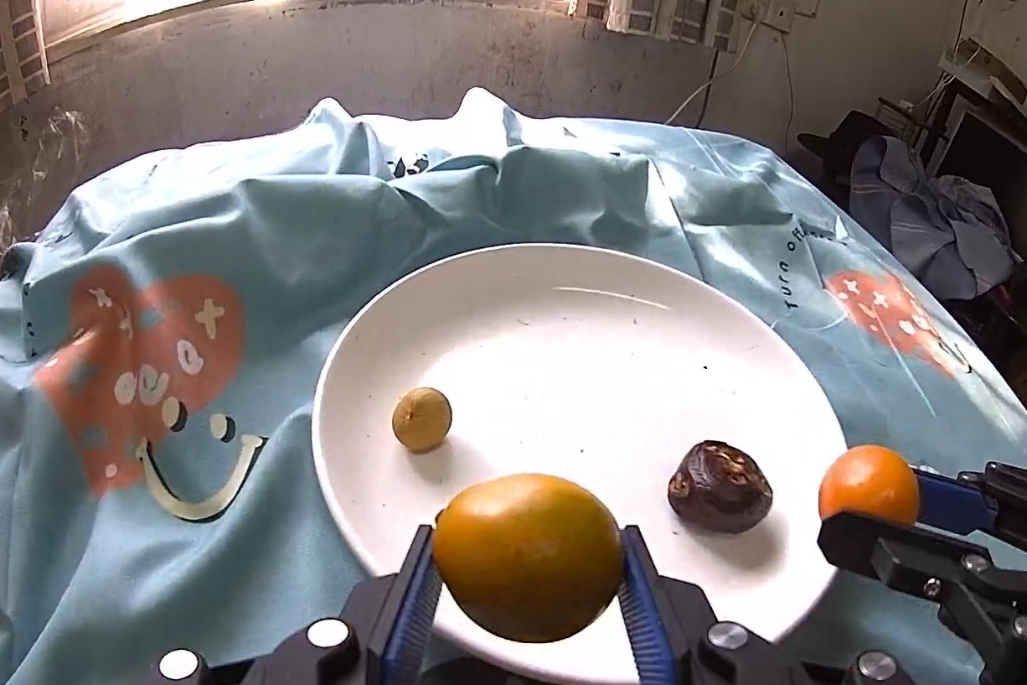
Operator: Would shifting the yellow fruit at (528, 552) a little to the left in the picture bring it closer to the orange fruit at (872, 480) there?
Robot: No.
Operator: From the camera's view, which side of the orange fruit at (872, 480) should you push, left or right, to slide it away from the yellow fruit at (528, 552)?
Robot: Left.
